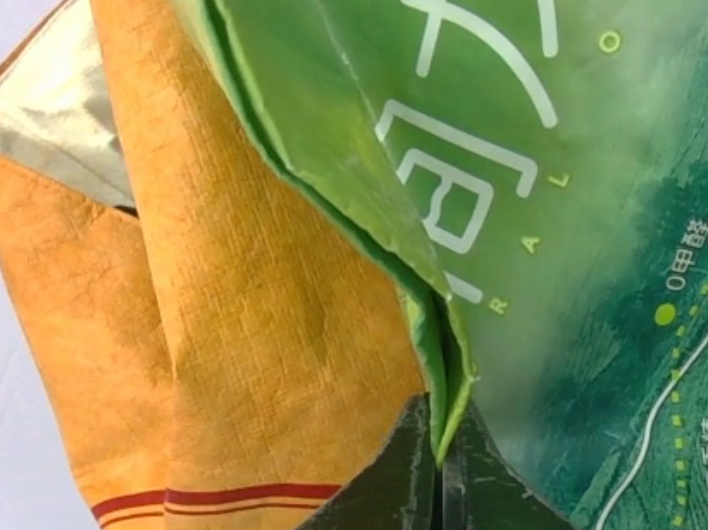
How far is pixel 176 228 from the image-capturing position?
175 millimetres

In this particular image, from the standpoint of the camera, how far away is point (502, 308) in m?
0.152

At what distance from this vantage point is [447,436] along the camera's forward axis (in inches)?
4.57

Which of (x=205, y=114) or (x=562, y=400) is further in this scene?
(x=205, y=114)

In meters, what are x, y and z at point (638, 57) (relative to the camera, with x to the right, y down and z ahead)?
(0.059, -0.043, 0.152)

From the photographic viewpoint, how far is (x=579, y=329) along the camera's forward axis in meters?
0.153

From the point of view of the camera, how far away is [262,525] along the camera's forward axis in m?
0.194

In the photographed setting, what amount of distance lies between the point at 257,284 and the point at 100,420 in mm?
118

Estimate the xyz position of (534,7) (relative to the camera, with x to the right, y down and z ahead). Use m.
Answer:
(0.036, -0.051, 0.148)

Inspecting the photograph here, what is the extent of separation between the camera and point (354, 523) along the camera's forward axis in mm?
84

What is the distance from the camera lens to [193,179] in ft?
0.584

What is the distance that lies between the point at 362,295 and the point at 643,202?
71 millimetres

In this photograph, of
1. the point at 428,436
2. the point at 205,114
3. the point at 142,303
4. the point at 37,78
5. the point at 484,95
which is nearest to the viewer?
the point at 428,436

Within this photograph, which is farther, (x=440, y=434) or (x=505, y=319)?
(x=505, y=319)

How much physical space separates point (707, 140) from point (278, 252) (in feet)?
0.327

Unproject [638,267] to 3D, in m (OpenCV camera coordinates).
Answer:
(0.061, 0.000, 0.153)

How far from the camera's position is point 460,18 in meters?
0.148

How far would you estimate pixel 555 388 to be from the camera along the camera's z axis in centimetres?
15.3

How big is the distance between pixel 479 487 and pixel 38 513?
1.508 ft

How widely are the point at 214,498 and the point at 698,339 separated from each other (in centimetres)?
12.2

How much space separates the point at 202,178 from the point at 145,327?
0.104m

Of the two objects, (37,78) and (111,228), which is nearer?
(111,228)

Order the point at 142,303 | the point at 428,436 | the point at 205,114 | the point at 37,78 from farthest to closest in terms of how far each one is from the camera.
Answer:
the point at 37,78, the point at 142,303, the point at 205,114, the point at 428,436
